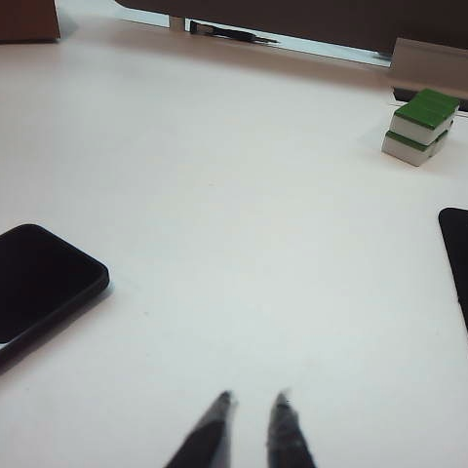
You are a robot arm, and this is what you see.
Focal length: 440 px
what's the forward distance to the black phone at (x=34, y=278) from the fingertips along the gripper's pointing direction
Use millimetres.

138mm.

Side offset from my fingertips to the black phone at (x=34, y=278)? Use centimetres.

For the black phone at (x=34, y=278): 13.6cm to the left.

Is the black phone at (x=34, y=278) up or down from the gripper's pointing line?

For pointing at the black phone at (x=34, y=278), the required vertical shift in gripper coordinates is down.

